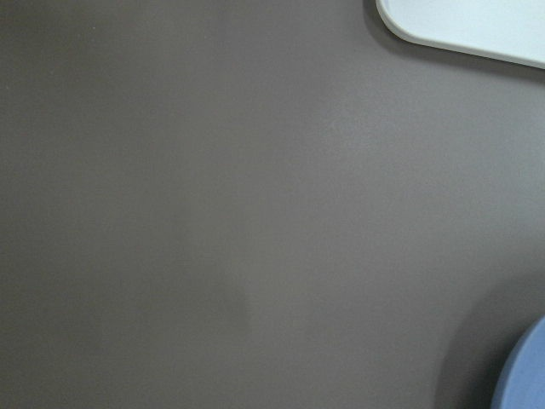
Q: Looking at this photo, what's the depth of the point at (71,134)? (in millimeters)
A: Estimated at 239 millimeters.
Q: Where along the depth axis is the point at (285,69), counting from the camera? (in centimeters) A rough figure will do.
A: 29 centimeters from the camera.
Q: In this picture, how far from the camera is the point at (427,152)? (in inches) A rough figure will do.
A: Looks like 12 inches.
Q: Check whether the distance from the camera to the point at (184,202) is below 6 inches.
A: no
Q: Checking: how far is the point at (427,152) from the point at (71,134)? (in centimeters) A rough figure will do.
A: About 24 centimeters apart.
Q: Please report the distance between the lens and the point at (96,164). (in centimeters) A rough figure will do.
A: 24 centimeters, roughly.
